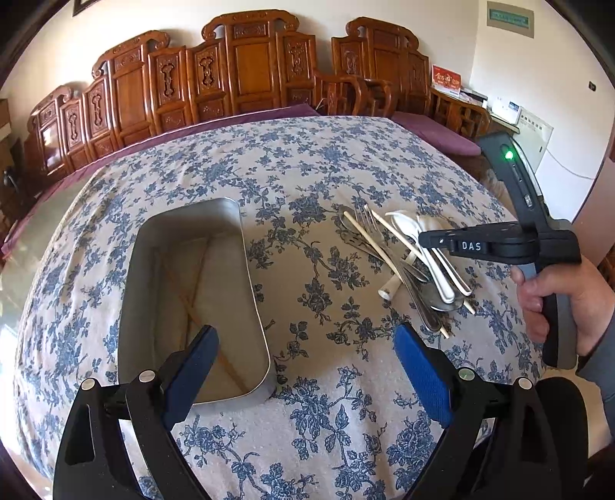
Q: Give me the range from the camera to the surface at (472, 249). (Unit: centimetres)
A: Roughly 15.3 centimetres
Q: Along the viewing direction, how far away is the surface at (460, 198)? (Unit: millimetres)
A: Roughly 368 millimetres
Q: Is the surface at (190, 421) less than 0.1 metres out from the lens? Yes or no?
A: No
